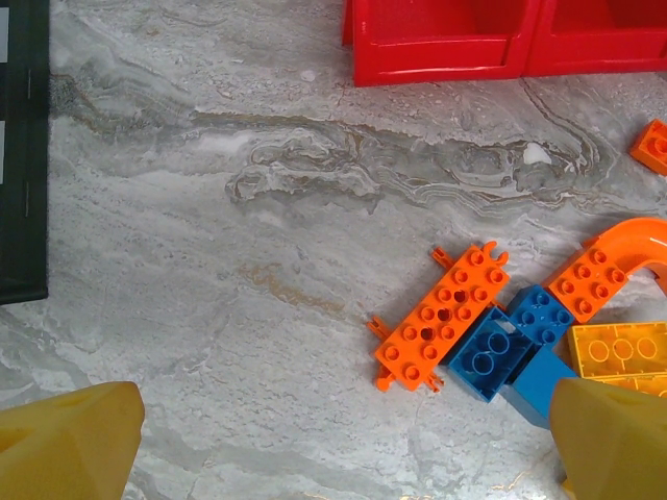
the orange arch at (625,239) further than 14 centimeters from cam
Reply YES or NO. YES
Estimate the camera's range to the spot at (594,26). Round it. The image puts the spot at (594,26) at a depth of 33 centimeters.
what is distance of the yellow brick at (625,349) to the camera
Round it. Measured from the camera, the yellow brick at (625,349) is 25 centimeters away.
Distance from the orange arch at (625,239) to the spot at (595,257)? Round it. As the crow flies, the spot at (595,257) to the orange arch at (625,239) is 4 centimeters.
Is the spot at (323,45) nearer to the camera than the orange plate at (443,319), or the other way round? The nearer to the camera, of the orange plate at (443,319) and the spot at (323,45), is the orange plate at (443,319).
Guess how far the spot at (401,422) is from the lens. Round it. The spot at (401,422) has a depth from the camera of 25 centimeters.
